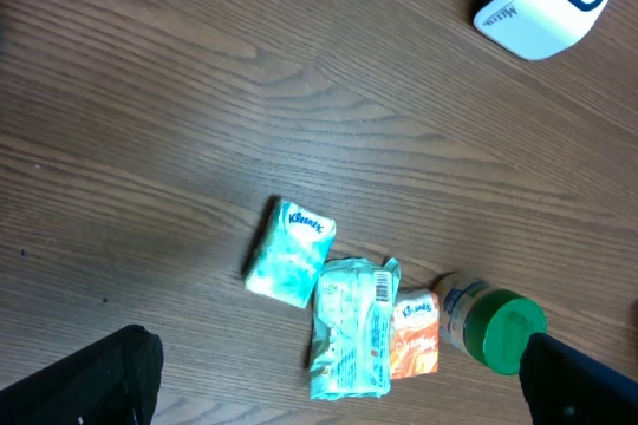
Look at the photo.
How far is the green-lidded bottle located at column 492, row 319 displaced sideways from the gripper fingers?
Answer:
right: 12.2 cm
From the fingertips, how far forward (along the gripper axis) is the green-lidded bottle located at column 492, row 319?
Answer:
16.2 cm
